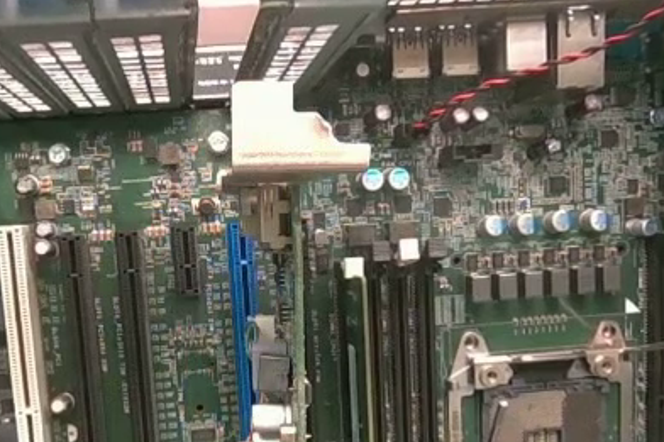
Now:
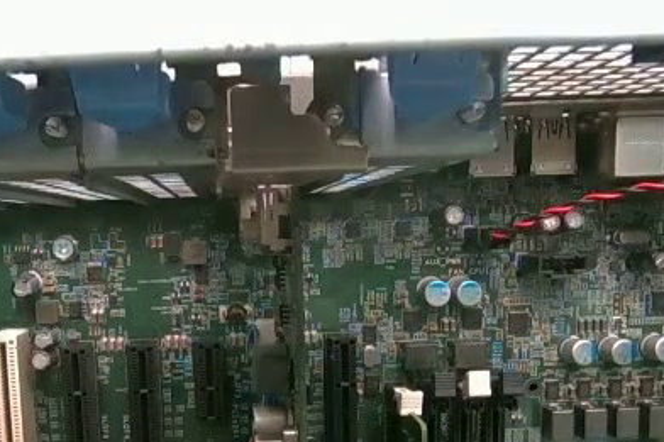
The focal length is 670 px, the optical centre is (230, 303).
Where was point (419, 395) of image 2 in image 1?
[360, 260]
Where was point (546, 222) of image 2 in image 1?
[457, 115]
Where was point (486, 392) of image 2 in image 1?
[416, 255]
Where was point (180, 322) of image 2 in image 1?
[159, 215]
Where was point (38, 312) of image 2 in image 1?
[36, 211]
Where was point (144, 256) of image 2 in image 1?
[126, 159]
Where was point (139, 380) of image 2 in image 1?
[127, 261]
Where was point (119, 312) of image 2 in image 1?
[106, 208]
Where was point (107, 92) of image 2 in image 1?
out of view
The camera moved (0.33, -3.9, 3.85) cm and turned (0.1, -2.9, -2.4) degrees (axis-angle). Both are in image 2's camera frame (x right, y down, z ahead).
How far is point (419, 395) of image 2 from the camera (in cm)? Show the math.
In image 1: (360, 260)
Lens distortion: small
Without the rotation = (360, 260) rotated by (-0.1, 2.9, 2.4) degrees = (397, 267)
Disparity in y = 267 - 395 = -128 px
Pixels from centre = 267 - 303 = -36 px
Depth = (focal length * move down - pixels from centre * move ahead) / disparity = (670 * (-3.9) - (-36) * 3.85) / (-128) = (-2613 - (-138.6)) / (-128) = -2474.4 / (-128) = 19.3 cm
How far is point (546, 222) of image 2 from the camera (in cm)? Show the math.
In image 1: (457, 115)
Lens distortion: small
Without the rotation = (457, 115) rotated by (-0.1, 2.9, 2.4) degrees = (503, 123)
Disparity in y = 123 - 222 = -99 px
Pixels from centre = 123 - 303 = -180 px
Depth = (focal length * move down - pixels from centre * move ahead) / disparity = (670 * (-3.9) - (-180) * 3.85) / (-99) = (-2613 - (-693)) / (-99) = -1920 / (-99) = 19.4 cm
